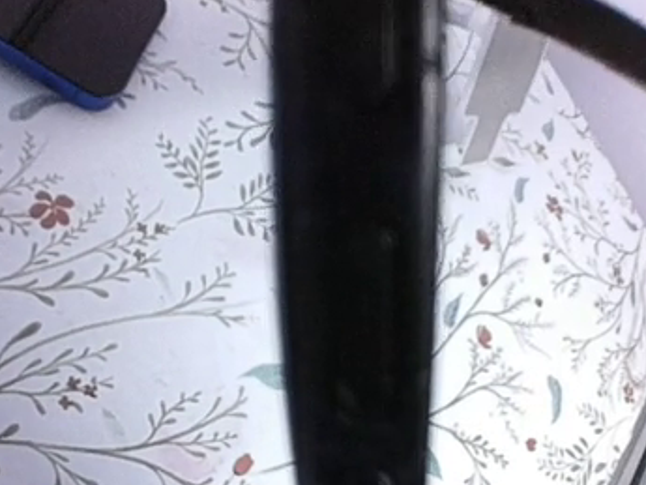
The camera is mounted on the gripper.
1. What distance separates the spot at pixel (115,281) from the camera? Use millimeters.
Roughly 192 millimeters from the viewpoint.
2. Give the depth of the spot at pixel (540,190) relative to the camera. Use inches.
15.4 inches.
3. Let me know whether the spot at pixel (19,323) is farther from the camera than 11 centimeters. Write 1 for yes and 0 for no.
1
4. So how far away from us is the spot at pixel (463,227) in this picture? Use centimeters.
That's 31.7 centimeters.
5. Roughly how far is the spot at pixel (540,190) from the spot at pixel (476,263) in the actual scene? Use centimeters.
Around 11.0 centimeters, point to point.
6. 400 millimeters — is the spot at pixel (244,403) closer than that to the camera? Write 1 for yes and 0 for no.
1
